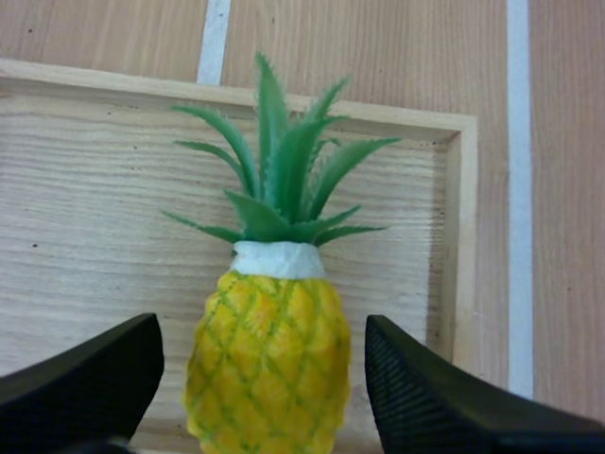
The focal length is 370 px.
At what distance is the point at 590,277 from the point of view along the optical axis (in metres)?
0.180

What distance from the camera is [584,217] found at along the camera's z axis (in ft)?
0.605

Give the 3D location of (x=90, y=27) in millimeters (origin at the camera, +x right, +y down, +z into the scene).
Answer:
(-111, -105, 188)

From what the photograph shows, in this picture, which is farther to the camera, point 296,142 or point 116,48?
point 116,48

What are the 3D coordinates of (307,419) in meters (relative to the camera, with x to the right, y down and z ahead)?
(0.001, 0.055, 0.106)

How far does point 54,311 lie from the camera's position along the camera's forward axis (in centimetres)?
15.9

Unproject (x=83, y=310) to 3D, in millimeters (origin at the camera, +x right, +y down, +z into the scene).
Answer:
(-97, 35, 160)

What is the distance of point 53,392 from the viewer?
0.068m

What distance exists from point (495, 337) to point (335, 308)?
0.101 meters

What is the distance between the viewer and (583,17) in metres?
0.201

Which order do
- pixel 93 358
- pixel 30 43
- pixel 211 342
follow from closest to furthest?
1. pixel 93 358
2. pixel 211 342
3. pixel 30 43

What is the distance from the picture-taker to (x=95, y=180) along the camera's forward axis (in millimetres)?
168

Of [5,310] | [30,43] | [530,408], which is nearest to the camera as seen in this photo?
[530,408]

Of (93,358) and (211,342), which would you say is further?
(211,342)

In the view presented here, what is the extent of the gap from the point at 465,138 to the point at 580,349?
11.7cm

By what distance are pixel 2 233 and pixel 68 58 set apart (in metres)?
0.093

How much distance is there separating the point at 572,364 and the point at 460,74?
155 millimetres

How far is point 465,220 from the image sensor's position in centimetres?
15.7

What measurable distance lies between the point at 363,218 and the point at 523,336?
0.096m

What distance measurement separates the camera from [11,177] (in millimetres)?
167

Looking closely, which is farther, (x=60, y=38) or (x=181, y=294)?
(x=60, y=38)

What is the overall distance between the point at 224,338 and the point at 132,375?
0.086 ft

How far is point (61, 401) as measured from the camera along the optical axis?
70mm
